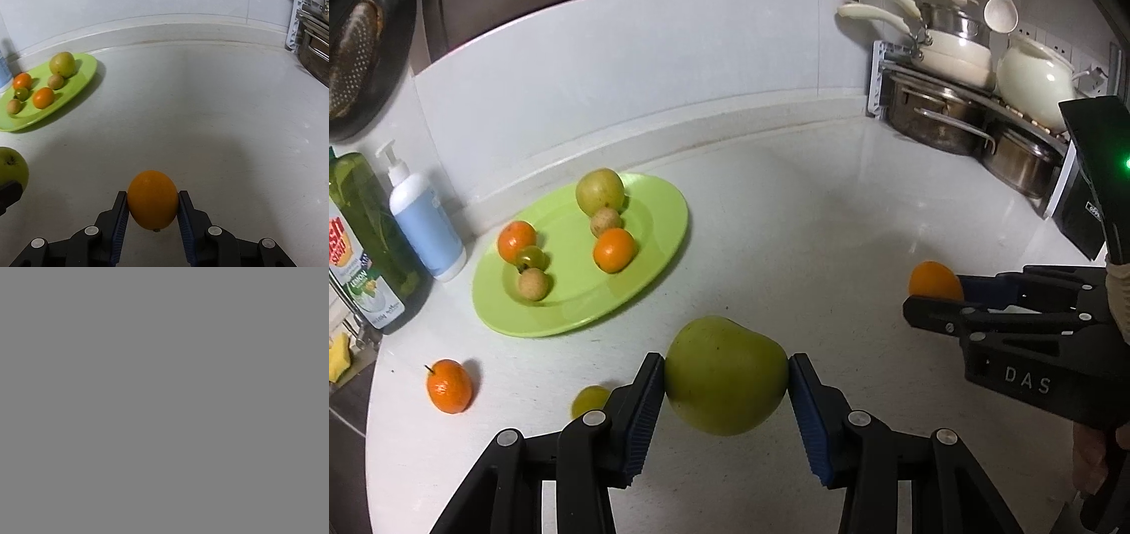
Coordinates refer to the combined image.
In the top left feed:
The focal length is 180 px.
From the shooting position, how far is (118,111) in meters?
0.226

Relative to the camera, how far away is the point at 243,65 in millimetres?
301

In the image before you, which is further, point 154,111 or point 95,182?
point 154,111

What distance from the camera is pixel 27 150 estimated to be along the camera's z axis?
192 mm

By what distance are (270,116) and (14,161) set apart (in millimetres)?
285

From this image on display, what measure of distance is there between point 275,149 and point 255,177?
0.155 feet

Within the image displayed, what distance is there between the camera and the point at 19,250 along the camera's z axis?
10.8 centimetres

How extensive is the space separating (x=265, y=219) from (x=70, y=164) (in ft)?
0.652

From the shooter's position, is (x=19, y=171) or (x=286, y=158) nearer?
(x=19, y=171)

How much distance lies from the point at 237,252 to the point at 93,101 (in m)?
0.247

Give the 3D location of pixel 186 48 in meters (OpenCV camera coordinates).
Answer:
(0.047, -0.174, 0.349)

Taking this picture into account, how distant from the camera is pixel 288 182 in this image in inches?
5.93

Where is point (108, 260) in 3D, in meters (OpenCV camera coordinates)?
(-0.022, 0.052, 0.059)

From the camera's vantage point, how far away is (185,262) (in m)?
0.113

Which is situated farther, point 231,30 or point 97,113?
point 231,30

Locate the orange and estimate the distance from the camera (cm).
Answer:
[152,199], 9.8 cm

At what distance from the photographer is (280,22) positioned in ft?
1.137

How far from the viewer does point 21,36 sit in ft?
1.010
